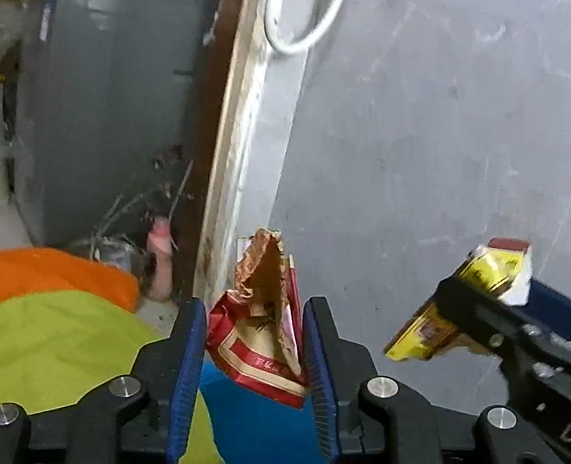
Let me know the depth of the spot at (102, 307). (Unit: centimetres) No need to be exact. Say it as you would aloud.
Answer:
twenty-five centimetres
How far off is the spot at (421, 335) from whoever took this picture? (Unit: centimetres) No need to be exact. Say it as you would aloud.
Answer:
sixteen centimetres
am i right that the spot at (40, 288) is further from camera than the spot at (317, 55)
Yes or no?
Answer:
no
Quick one: the spot at (472, 147) nearer the lens than the spot at (118, 13)? Yes or no?
Answer:
yes
distance from camera to the spot at (389, 209)? (Unit: centimetres) No need to be exact. Say it as you would aloud.
Answer:
seventy-one centimetres
